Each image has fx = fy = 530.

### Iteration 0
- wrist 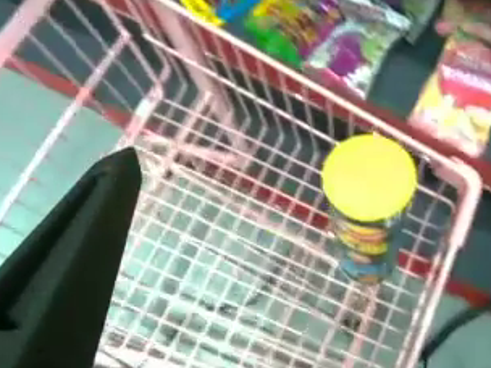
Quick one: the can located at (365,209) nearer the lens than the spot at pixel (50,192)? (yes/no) yes
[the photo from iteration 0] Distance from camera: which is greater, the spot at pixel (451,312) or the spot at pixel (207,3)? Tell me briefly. The spot at pixel (451,312) is farther.
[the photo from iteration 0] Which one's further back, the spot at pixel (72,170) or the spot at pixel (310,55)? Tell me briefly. The spot at pixel (72,170) lies farther out.

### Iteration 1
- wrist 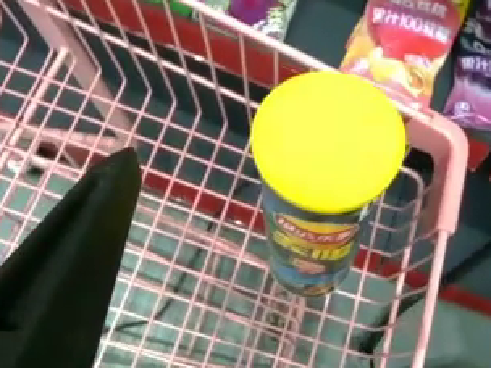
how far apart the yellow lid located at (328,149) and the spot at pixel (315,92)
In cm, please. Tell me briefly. They're about 3 cm apart.

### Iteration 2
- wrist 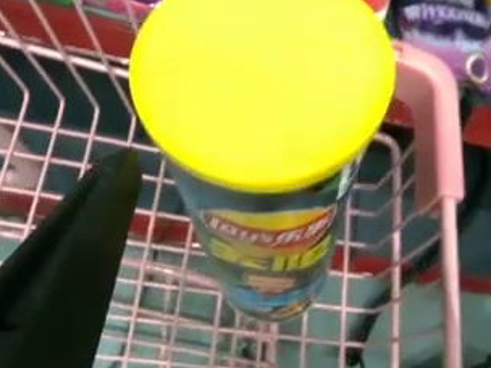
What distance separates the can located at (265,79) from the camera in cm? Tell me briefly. 14 cm.
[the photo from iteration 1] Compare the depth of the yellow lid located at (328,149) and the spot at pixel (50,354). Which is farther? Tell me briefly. The yellow lid located at (328,149) is farther.
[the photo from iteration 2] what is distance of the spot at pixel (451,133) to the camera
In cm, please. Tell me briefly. It's 24 cm away.

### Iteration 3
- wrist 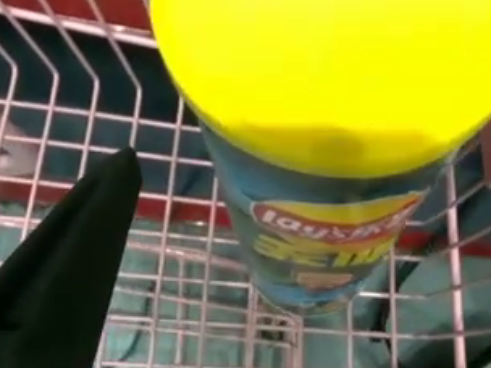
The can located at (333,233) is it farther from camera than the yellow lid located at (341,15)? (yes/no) yes

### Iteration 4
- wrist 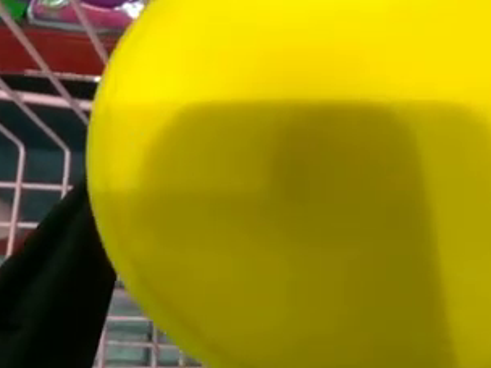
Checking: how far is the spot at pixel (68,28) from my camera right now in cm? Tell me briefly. About 40 cm from the camera.
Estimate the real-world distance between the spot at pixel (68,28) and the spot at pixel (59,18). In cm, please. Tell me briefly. Estimated: 1 cm.
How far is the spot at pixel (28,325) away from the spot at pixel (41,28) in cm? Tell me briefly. My estimate is 37 cm.
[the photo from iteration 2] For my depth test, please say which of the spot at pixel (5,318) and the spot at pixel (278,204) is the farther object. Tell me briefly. The farther one is the spot at pixel (278,204).
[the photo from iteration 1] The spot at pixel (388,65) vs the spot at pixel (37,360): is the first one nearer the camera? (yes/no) no
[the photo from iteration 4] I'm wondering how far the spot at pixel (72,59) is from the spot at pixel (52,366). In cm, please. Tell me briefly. Estimated: 37 cm.
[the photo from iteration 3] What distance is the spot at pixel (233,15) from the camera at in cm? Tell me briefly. Maybe 9 cm.
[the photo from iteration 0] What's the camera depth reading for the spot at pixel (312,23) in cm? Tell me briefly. The spot at pixel (312,23) sits about 76 cm away.
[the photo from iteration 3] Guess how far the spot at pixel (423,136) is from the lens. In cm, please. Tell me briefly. It's 9 cm away.
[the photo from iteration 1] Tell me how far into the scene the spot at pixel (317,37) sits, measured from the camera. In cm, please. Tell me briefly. 60 cm.
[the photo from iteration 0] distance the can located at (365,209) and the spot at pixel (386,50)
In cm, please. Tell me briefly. Best guess: 42 cm.
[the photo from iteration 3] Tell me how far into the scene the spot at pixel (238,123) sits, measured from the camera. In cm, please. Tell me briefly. 9 cm or so.
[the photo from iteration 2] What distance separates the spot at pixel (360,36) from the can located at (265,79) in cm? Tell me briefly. My estimate is 3 cm.
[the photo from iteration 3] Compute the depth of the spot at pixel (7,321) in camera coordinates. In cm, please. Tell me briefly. 9 cm from the camera.
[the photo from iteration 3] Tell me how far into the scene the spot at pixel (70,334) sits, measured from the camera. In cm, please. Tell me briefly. 9 cm from the camera.
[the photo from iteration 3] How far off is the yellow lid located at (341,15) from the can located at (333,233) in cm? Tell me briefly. Approximately 5 cm.
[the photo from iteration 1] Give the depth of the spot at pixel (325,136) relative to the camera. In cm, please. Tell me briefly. The camera is 24 cm from the spot at pixel (325,136).
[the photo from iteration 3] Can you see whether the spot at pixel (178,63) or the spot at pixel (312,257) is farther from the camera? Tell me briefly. That would be the spot at pixel (312,257).
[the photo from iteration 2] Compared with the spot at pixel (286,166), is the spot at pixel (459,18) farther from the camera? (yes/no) yes
